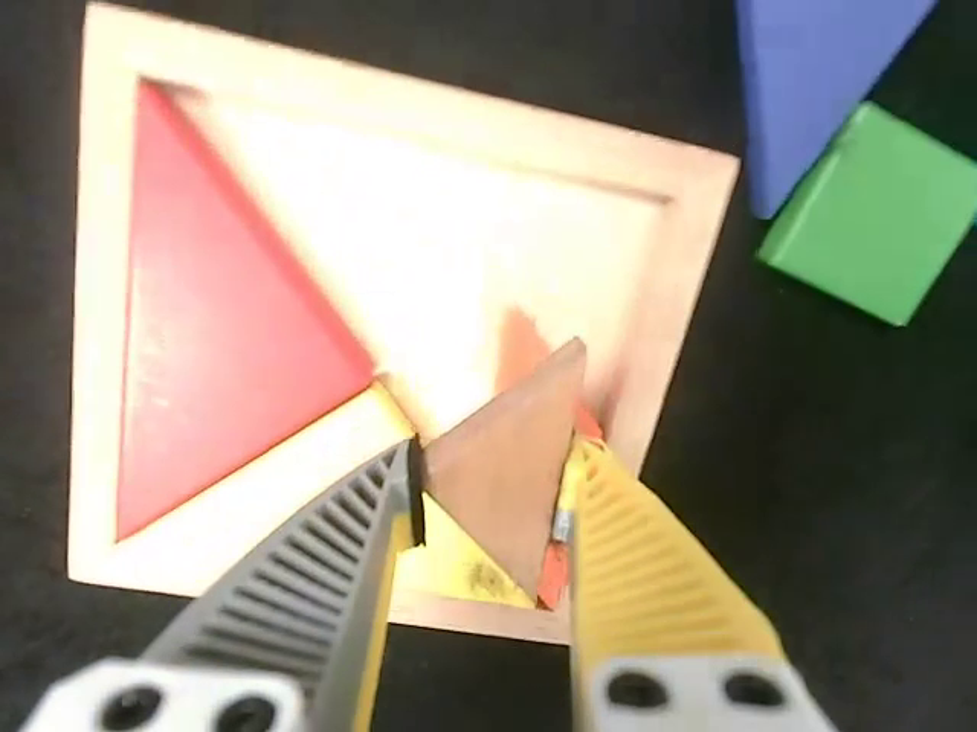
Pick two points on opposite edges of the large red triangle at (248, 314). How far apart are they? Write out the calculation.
Actual span ≈ 4.2 cm
Edges: (127, 309), (342, 319)
Span in the image = √((342 − 127)² + (319 − 309)²) = 215 px
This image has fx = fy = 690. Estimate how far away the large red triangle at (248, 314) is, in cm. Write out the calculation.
Distance from the camera = focal length × actual span / span in the image = 690 × 4.2 / 215 = 13.5 cm
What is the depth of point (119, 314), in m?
0.14
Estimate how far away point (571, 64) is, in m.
0.13
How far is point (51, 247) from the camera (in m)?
0.14
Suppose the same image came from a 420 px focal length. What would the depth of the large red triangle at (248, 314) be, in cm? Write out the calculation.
Distance from the camera = focal length × actual span / span in the image = 420 × 4.2 / 215 = 8.2 cm
